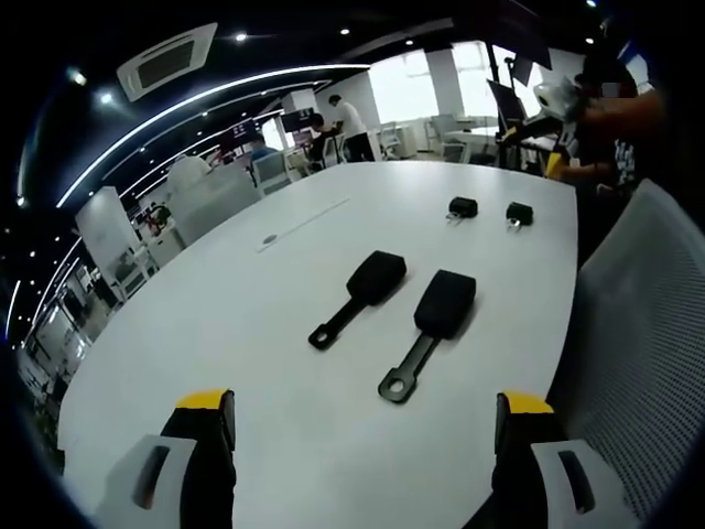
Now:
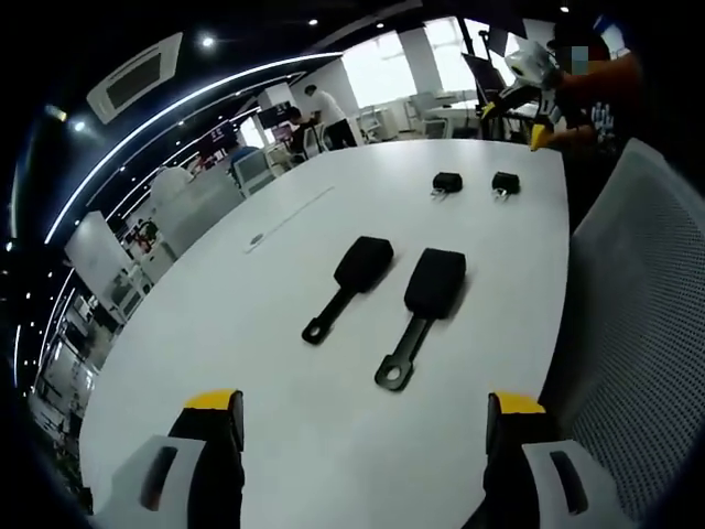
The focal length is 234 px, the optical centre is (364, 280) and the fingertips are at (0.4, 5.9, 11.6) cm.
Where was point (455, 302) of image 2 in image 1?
[462, 324]
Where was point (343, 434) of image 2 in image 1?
[341, 440]
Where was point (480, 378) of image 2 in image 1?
[482, 398]
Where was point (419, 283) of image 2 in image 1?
[429, 303]
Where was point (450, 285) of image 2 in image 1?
[459, 307]
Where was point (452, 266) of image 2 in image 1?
[462, 289]
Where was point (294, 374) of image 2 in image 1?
[297, 376]
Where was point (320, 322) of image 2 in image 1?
[327, 328]
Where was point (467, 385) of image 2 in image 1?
[469, 404]
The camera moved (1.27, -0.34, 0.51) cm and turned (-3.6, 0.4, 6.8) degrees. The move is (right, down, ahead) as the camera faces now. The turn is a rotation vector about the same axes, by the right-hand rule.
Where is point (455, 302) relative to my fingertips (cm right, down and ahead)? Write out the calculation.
In image 1: (462, 324)
Lens distortion: small
Without the rotation = (462, 324) rotated by (3.6, -0.4, -6.8) degrees = (463, 297)
Shift in x = 463 − 455 = 8 px, too small to triangulate
Depth by eye ≈ 22.6 cm
Right of the camera ≈ 9.2 cm
Down from the camera ≈ 2.3 cm
Offset = (right, down, depth) − fingertips = (9.2, 2.3, 22.6) − (0.4, 5.9, 11.6) = (8.8, -3.6, 11.0) cm
Would closing now pinch that exact spot? no
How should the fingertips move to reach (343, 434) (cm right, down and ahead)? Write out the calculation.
In image 1: (341, 440)
Lens distortion: too large to triangulate
Depth by eye ≈ 16.7 cm
Right of the camera ≈ -1.9 cm
Down from the camera ≈ 13.1 cm
Offset = (right, down, depth) − fingertips = (-1.9, 13.1, 16.7) − (0.4, 5.9, 11.6) = (-2.3, 7.2, 5.1) cm
Would closing now pinch that exact spot? no
